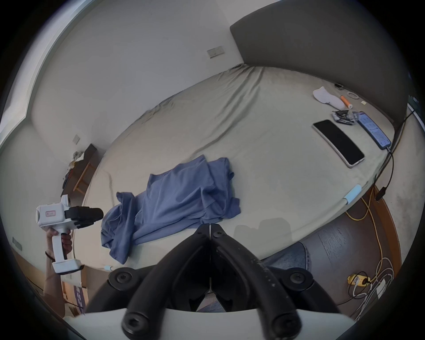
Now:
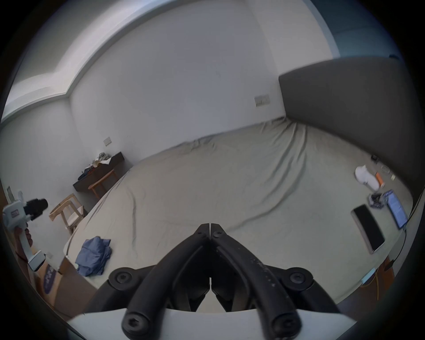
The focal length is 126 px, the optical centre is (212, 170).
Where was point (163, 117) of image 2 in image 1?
[120, 94]
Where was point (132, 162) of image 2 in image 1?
[104, 148]
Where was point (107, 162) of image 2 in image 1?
[82, 158]
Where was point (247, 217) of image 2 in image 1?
[198, 149]
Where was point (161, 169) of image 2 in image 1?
[128, 141]
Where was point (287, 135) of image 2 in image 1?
[242, 76]
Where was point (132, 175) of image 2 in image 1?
[105, 159]
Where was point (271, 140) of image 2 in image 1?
[226, 84]
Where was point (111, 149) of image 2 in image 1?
[81, 145]
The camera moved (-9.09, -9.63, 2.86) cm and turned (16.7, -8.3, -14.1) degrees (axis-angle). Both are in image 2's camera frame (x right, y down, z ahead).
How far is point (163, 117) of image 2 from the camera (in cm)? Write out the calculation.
Match in image 1: (120, 94)
Lens distortion: too large to triangulate
Depth by eye ≈ 132.3 cm
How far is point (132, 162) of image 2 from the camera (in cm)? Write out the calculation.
Match in image 1: (104, 148)
Lens distortion: too large to triangulate
Depth by eye ≈ 162.6 cm
